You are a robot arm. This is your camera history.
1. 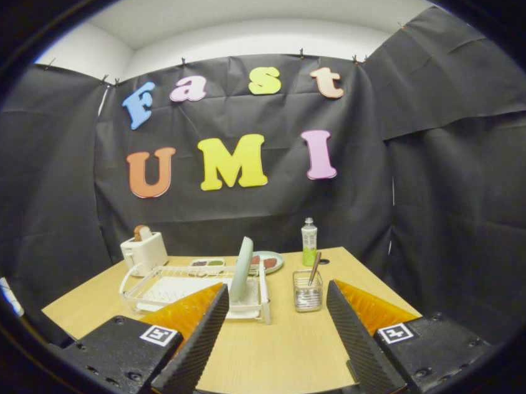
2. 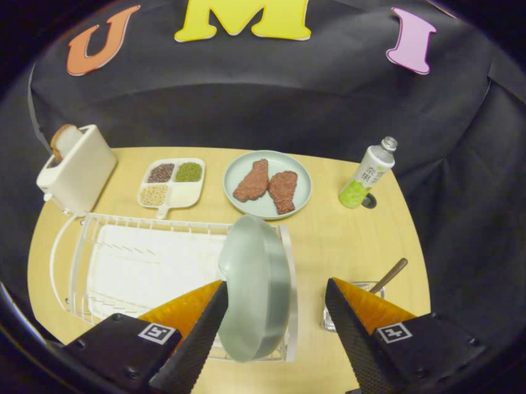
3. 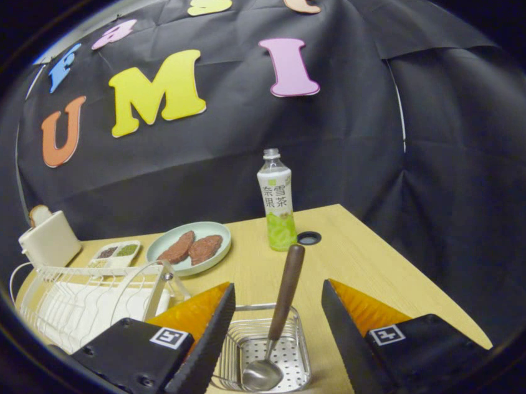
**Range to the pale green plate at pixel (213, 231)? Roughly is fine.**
Around 50 cm.

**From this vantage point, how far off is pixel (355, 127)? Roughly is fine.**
Around 60 cm.

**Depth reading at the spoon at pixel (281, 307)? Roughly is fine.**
Around 11 cm.

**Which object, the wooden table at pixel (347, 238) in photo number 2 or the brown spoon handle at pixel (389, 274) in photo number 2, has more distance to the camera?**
The wooden table.

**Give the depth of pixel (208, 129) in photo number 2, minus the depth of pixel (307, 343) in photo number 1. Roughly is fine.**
31 cm.

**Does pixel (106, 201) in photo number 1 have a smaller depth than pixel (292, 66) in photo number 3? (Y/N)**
N.

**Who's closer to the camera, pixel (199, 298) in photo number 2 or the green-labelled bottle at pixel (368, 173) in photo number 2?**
Pixel (199, 298) in photo number 2.

